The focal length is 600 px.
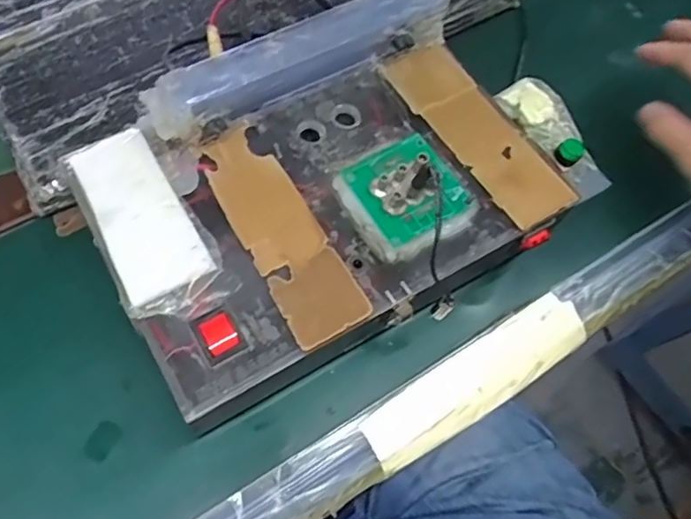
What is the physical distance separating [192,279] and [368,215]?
12.0 centimetres

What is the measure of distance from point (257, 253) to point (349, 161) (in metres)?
0.091

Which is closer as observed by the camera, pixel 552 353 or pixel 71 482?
pixel 71 482

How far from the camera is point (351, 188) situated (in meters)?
0.400

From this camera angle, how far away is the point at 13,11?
1.616ft

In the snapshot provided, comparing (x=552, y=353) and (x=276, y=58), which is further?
(x=552, y=353)

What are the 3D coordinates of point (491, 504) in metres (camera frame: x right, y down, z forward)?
(0.122, 0.208, 0.538)

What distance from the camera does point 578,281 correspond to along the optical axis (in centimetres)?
46.8

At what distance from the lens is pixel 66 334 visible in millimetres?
427

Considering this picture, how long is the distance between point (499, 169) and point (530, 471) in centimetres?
27.8

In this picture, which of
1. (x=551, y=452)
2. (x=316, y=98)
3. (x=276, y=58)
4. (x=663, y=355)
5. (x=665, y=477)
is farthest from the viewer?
(x=665, y=477)

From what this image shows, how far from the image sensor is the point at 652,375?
3.928 feet

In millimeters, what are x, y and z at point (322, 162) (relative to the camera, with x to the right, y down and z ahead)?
(-16, -67, 414)

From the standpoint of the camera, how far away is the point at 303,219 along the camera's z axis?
393 mm

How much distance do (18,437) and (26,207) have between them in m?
0.169

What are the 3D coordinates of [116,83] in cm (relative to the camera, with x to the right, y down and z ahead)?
(-18.7, -14.5, 47.1)

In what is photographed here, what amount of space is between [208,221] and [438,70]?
0.213 m

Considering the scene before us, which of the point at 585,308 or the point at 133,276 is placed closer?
the point at 133,276

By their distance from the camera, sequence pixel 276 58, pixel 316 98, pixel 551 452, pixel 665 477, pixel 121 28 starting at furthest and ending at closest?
pixel 665 477, pixel 551 452, pixel 121 28, pixel 316 98, pixel 276 58

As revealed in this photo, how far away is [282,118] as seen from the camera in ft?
1.404

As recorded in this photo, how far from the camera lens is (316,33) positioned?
0.420 m

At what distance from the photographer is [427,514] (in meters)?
0.550

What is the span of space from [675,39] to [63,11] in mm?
509
